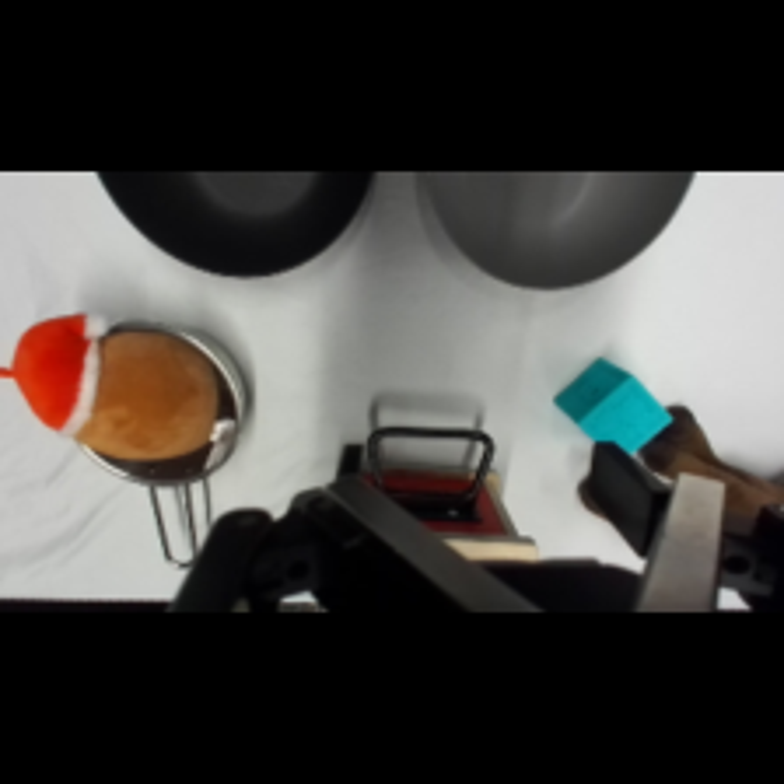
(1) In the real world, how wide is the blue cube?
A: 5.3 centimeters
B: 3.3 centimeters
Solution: A
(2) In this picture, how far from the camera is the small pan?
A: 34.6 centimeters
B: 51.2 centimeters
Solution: A
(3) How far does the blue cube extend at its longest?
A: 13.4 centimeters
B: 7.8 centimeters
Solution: B
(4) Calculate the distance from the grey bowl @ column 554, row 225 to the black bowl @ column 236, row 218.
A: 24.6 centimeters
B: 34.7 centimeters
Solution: A
